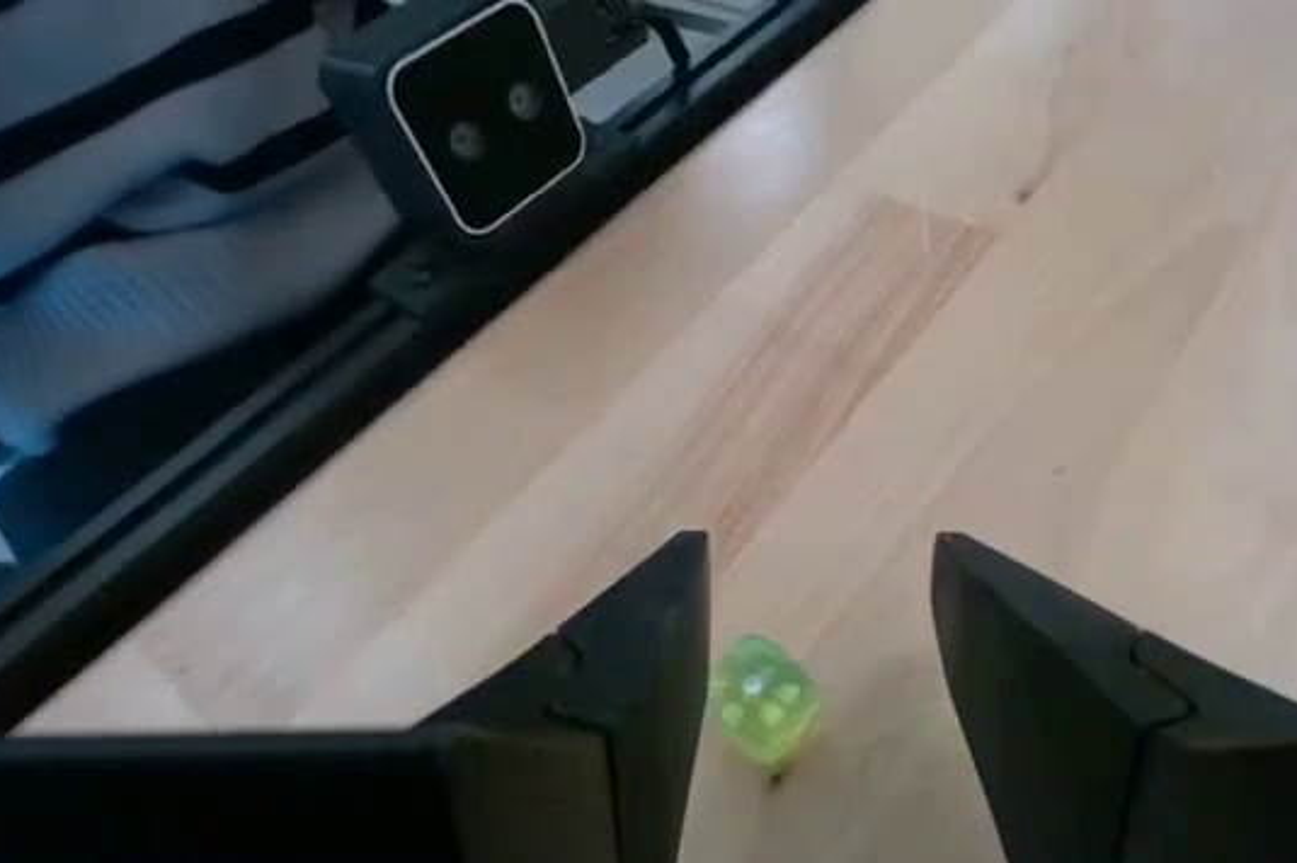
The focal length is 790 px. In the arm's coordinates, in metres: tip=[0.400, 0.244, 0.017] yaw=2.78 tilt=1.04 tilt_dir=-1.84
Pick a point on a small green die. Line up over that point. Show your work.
Small green die: at (762, 704)
Where the gripper would land: (847, 652)
Offset right in the image ≈ -0.013 m
Offset up in the image ≈ -0.010 m
Image right, in the arm's axes = (cos(yaw), sin(yaw)) = (cos(2.78), sin(2.78)) = (-0.935, 0.354)
Image up, in the arm's axes = (-sin(yaw), cos(yaw)) = (-0.354, -0.935)
Move = offset right * image right + offset up * image up = -0.013 * (-0.935, 0.354) + (-0.010) * (-0.354, -0.935) = (0.016, 0.005) m
Target = tip + move = (0.400, 0.244) + (0.016, 0.005) = (0.416, 0.249) m
Length of the move = sqrt(0.016^2 + 0.005^2) = 0.017 m
Already lined up (within 0.02 m)? 0.017 < 0.02, so yes
